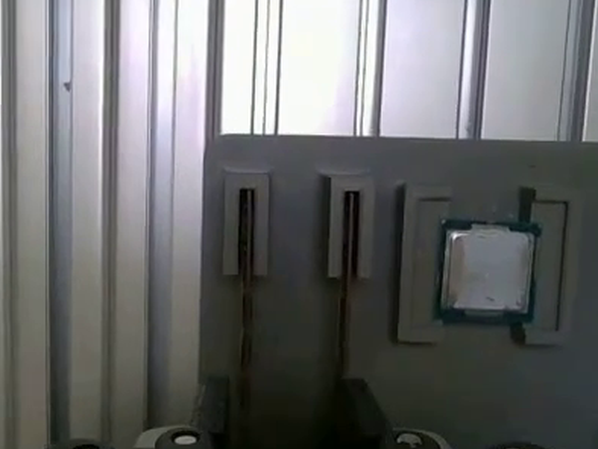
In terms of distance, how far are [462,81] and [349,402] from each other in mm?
143

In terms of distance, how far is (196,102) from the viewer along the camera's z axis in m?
0.228

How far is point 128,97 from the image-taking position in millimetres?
226

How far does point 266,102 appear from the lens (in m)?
0.231

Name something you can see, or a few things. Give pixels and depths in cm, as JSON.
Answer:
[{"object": "ram", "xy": [245, 302], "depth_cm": 22.7}, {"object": "holder", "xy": [258, 226], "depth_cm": 20.8}, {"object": "chip", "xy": [487, 269], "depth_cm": 22.4}]

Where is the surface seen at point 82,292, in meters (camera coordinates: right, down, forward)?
(-0.086, 0.027, 0.231)

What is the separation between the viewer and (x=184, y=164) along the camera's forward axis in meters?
0.230

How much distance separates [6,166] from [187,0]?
9.5cm

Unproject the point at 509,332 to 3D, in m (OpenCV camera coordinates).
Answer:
(0.081, 0.042, 0.239)

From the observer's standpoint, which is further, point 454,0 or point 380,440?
point 454,0

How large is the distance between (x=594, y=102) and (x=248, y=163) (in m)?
0.135

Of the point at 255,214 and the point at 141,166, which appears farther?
the point at 141,166

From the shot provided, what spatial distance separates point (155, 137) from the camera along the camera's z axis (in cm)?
22.8

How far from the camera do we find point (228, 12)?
22.7 centimetres

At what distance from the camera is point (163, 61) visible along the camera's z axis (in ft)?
0.742

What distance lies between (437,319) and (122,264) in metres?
0.122

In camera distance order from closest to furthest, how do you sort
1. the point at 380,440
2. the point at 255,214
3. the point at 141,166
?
the point at 380,440 → the point at 255,214 → the point at 141,166

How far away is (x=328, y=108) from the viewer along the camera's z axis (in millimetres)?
233
